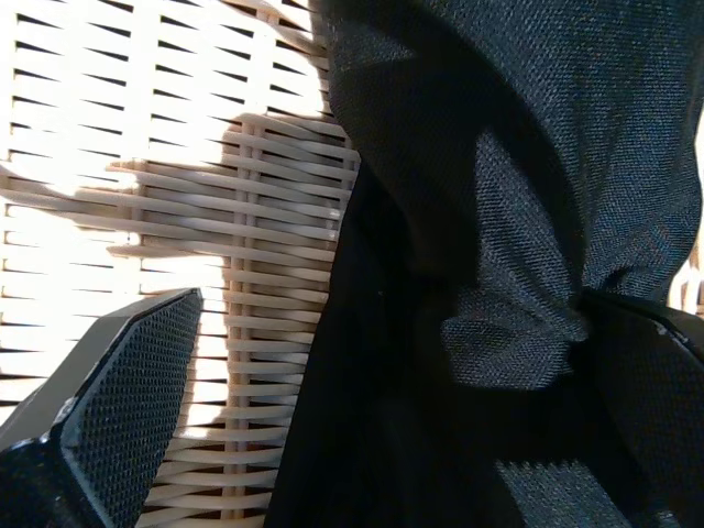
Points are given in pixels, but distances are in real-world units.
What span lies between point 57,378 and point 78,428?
0.011 meters

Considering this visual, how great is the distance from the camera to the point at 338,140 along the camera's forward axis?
0.146 meters

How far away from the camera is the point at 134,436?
0.079 meters

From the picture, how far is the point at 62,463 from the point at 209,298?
77mm

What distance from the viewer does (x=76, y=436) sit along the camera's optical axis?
63 millimetres

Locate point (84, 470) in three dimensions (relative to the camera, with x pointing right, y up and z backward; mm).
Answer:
(-40, -31, -64)

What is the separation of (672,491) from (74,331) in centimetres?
14.4

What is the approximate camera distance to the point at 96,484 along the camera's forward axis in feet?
0.220

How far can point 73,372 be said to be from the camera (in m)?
0.071

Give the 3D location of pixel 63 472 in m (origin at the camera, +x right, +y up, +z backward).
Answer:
(-0.041, -0.030, -0.061)

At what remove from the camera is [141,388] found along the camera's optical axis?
8.1 cm

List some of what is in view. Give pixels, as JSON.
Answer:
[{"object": "black garment", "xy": [483, 220]}]

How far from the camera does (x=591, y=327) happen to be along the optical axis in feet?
0.316

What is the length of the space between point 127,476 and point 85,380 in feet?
0.068

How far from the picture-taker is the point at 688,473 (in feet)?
0.238
